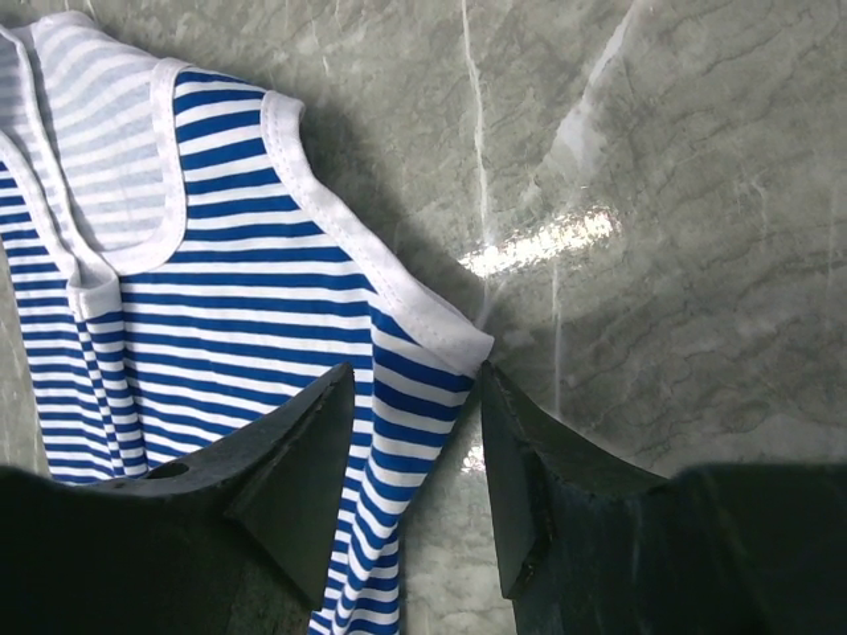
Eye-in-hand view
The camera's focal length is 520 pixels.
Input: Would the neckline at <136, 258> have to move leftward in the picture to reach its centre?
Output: no
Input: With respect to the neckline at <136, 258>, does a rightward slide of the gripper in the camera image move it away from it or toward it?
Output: away from it
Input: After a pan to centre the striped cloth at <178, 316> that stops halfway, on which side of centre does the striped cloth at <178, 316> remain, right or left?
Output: left
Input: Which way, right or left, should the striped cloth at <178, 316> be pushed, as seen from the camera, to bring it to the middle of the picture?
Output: right
